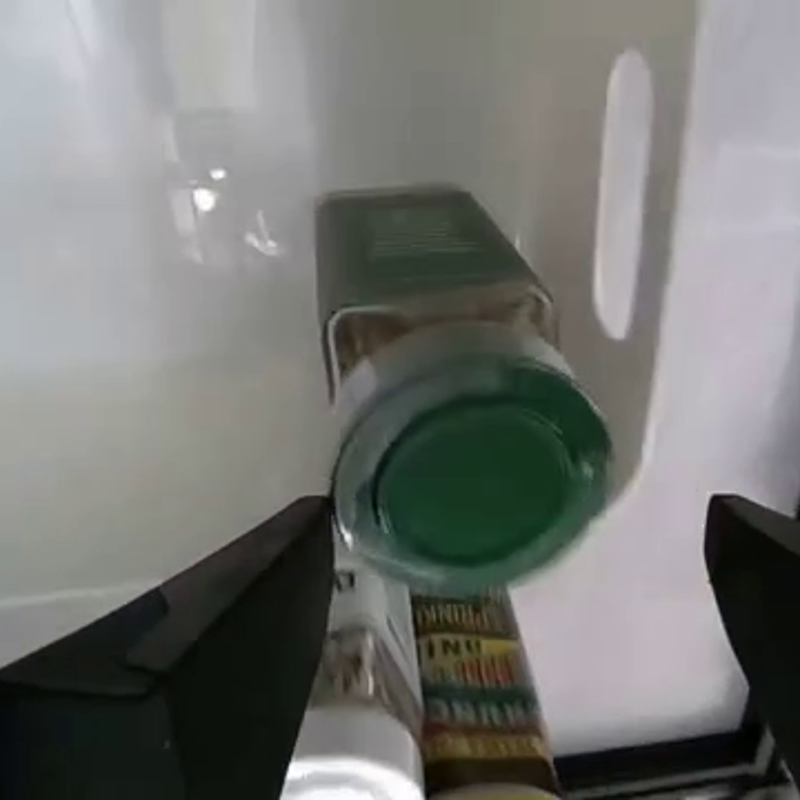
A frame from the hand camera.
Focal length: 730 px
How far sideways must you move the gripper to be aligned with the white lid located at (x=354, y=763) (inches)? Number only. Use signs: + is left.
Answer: 1.3
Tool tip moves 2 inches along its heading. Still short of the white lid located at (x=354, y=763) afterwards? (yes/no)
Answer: No
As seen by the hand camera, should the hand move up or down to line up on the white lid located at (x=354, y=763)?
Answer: down
